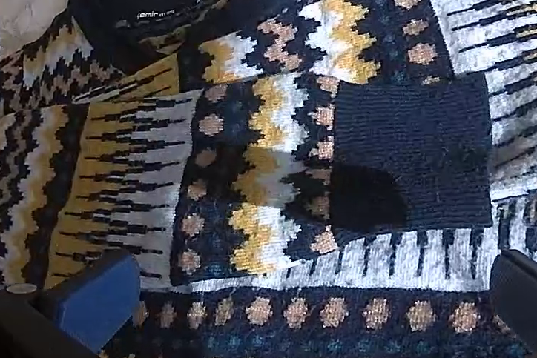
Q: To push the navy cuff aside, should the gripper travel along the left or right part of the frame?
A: right
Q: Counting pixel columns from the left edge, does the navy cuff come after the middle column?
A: yes
